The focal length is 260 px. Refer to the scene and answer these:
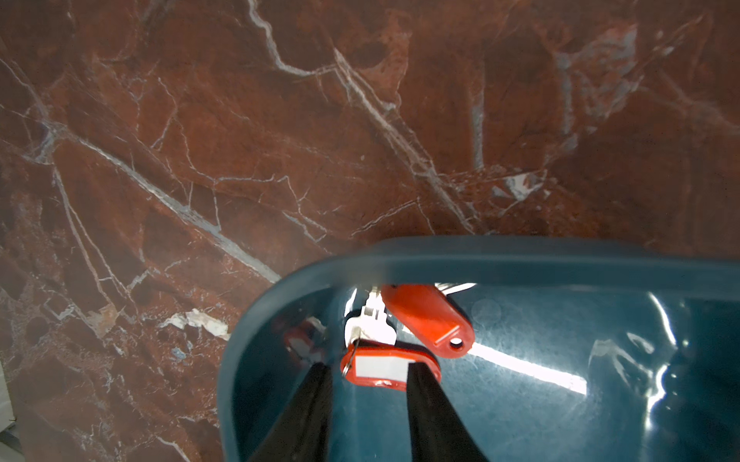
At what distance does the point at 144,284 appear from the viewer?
0.166 m

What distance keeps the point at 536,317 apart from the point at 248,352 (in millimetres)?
109

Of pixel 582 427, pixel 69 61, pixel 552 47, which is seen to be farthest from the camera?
pixel 69 61

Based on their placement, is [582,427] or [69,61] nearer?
[582,427]

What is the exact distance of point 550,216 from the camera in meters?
0.102

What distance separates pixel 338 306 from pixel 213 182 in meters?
0.090

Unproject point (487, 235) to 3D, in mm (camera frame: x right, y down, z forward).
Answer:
(50, 2, 109)

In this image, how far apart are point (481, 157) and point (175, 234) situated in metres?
0.167

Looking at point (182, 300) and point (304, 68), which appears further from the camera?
point (182, 300)

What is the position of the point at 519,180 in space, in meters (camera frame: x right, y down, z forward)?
(0.060, -0.018, 0.102)

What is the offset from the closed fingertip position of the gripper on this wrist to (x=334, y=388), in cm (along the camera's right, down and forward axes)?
(-1.8, 2.7, 4.0)

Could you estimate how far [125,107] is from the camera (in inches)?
5.55

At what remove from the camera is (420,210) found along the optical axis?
0.374 feet

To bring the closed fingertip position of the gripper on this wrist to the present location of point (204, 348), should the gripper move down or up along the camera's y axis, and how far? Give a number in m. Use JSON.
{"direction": "down", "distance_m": 0.020}

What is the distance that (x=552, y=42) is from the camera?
91mm

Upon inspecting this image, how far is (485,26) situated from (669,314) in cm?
12.0

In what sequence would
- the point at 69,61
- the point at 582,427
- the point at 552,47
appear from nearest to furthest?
the point at 552,47
the point at 582,427
the point at 69,61

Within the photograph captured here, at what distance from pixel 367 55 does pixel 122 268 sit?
0.633ft

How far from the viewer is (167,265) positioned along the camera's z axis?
0.158 meters

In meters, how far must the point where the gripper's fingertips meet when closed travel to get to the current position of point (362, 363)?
0.035

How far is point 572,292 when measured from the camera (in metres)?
0.103

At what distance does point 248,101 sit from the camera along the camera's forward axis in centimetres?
12.3

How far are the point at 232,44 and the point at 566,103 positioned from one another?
141mm

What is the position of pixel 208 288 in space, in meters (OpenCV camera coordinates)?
(-0.094, 0.032, 0.153)

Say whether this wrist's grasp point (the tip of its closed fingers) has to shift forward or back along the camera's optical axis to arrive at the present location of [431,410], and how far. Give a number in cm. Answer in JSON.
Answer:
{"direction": "back", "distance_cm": 2.6}

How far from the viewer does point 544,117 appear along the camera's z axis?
0.096 meters
